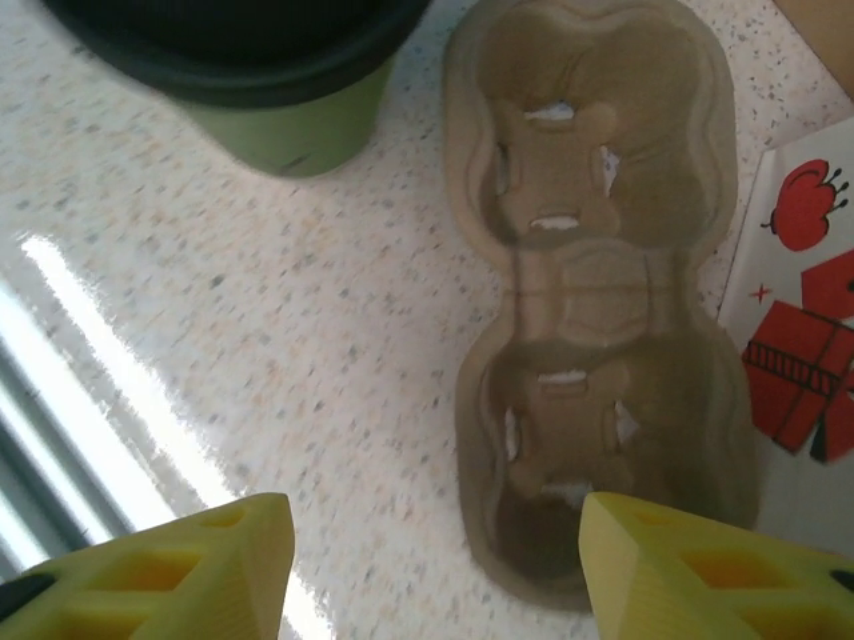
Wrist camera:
[INFO] shift to point the fingers at the cup at 287,94: 2.9 cm left, 6.8 cm up
[INFO] the brown pulp tray at 601,307 separation from fingertips: 10.6 cm
[INFO] the cup at 287,94 forward offset from the fingertips along the gripper's axis: 4.0 cm
